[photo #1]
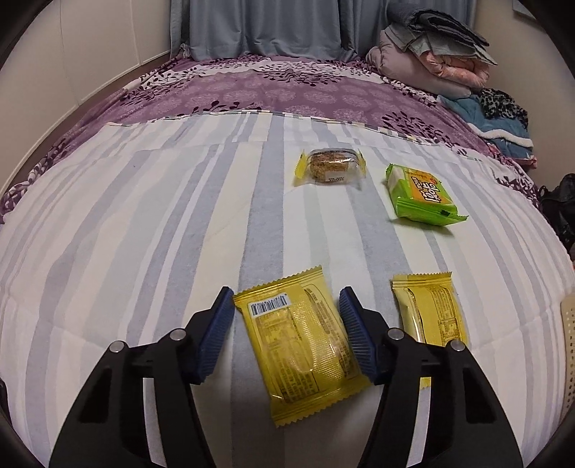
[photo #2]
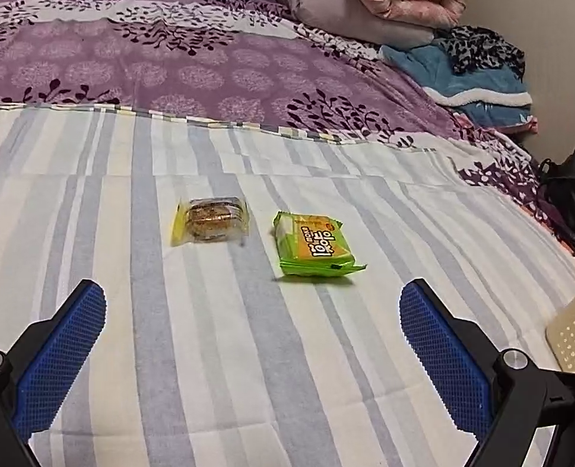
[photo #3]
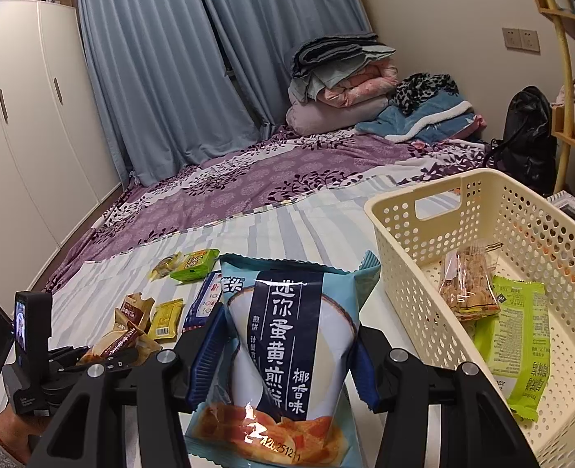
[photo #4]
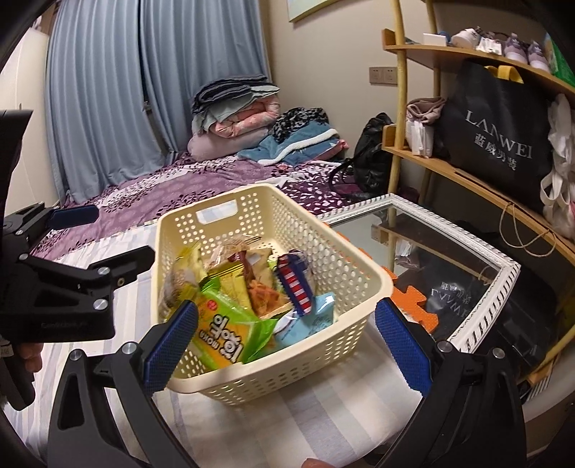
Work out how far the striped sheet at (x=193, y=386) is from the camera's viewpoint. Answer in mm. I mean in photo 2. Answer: Depth: 221 millimeters.
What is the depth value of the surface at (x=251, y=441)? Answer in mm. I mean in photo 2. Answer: The camera is 205 millimeters from the surface at (x=251, y=441).
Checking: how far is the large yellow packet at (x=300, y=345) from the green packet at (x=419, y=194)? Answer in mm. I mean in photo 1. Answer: That's roughly 154 millimeters.
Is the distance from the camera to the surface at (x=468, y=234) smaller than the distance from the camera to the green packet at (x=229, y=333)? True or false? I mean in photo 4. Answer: False.
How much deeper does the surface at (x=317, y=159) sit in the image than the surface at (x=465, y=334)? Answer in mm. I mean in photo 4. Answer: Close to 931 millimeters.
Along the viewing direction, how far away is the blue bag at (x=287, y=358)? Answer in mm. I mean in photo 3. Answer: Somewhere near 81 millimeters.
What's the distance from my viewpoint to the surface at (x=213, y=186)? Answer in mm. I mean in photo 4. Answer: I'd estimate 970 millimeters.
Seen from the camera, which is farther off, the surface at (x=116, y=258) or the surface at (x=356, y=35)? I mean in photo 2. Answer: The surface at (x=356, y=35) is further away.
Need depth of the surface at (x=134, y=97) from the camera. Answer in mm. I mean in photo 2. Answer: 560 millimeters or so.
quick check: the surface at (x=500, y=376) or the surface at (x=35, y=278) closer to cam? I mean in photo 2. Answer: The surface at (x=500, y=376), it seems.
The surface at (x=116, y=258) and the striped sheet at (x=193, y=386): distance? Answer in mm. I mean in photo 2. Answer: 126 millimeters or so.
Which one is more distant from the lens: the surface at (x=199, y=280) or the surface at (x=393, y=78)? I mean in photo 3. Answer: The surface at (x=393, y=78) is farther.
